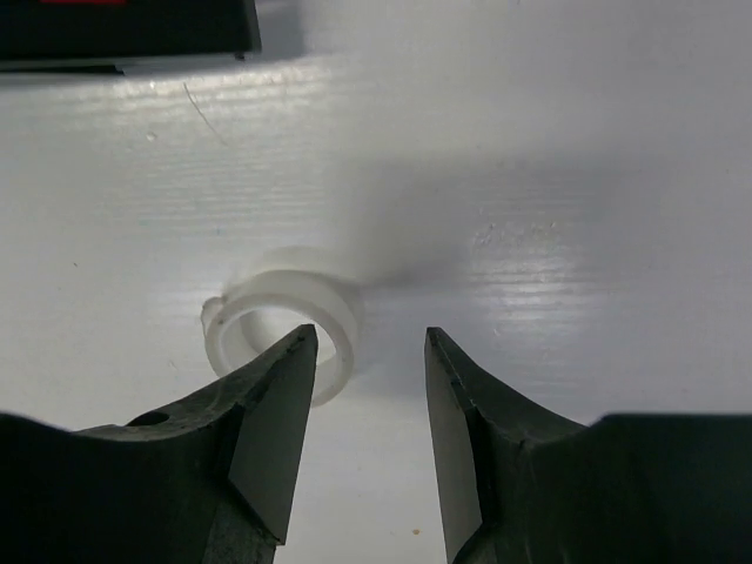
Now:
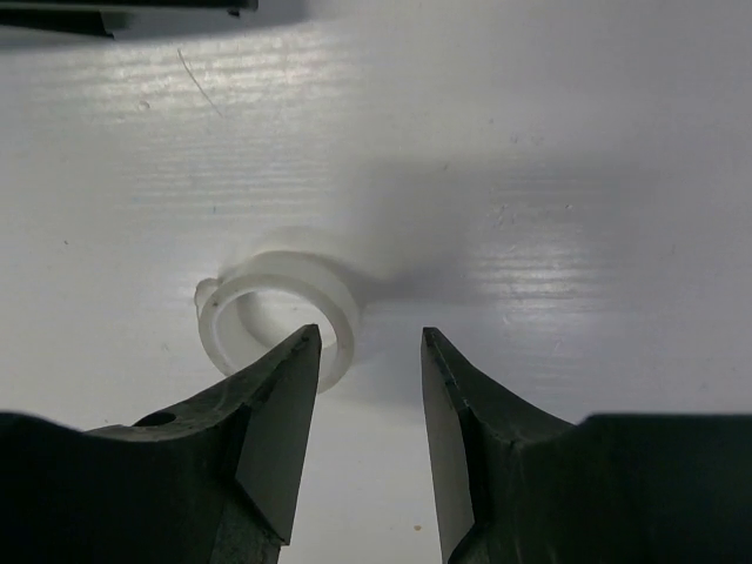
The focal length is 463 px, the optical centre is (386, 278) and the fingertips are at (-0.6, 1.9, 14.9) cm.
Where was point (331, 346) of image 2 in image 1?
[332, 358]
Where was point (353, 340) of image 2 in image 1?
[352, 353]
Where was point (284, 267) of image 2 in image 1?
[286, 286]
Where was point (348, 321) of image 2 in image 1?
[348, 336]
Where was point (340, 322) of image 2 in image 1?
[340, 337]
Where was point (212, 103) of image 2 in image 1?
[216, 133]
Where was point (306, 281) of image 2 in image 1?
[307, 299]
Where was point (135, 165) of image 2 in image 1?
[142, 190]
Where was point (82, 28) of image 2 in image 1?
[95, 67]
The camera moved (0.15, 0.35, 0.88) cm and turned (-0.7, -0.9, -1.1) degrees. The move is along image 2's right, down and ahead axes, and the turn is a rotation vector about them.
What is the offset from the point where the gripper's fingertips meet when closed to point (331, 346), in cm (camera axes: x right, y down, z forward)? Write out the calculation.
Same point in image 1: (332, 358)
Lens distortion: small
Without the rotation = (332, 358) rotated by (0.7, 0.9, 1.1) degrees = (338, 351)
Parallax in x = 338 − 331 = 7 px, too small to triangulate
Depth ≈ 16.6 cm
Right of the camera = (x − centre x) × depth ÷ focal length = (331 − 386) × 16.6 ÷ 463 = -2.0 cm
Down from the camera = (y − centre y) × depth ÷ focal length = (346 − 278) × 16.6 ÷ 463 = 2.4 cm
From the fingertips = (right, down, depth) − fingertips = (-2.0, 2.4, 16.6) − (-0.6, 1.9, 14.9) = (-1.4, 0.5, 1.7) cm
Between the fingers? maybe
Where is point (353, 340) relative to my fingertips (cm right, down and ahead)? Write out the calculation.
Same point in image 1: (352, 353)
Lens distortion: small
Without the rotation = (352, 353) rotated by (0.7, 0.9, 1.1) degrees = (358, 347)
Parallax in y = 347 − 340 = 7 px, too small to triangulate
Depth ≈ 15.4 cm
Right of the camera = (x − centre x) × depth ÷ focal length = (353 − 386) × 15.4 ÷ 463 = -1.1 cm
Down from the camera = (y − centre y) × depth ÷ focal length = (340 − 278) × 15.4 ÷ 463 = 2.1 cm
From the fingertips = (right, down, depth) − fingertips = (-1.1, 2.1, 15.4) − (-0.6, 1.9, 14.9) = (-0.5, 0.2, 0.5) cm
Between the fingers? yes
